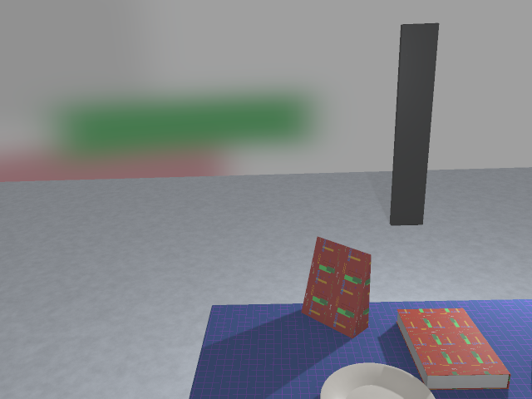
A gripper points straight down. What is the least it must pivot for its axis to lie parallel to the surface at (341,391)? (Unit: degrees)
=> 68°.
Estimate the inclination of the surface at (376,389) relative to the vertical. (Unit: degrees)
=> 89°.
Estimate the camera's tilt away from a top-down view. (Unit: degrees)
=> 71°.
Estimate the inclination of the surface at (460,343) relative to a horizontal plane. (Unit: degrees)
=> 0°.
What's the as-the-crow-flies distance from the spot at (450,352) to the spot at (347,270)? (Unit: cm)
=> 25.2 cm.
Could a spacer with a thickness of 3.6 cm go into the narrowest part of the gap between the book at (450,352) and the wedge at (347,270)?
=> Yes.
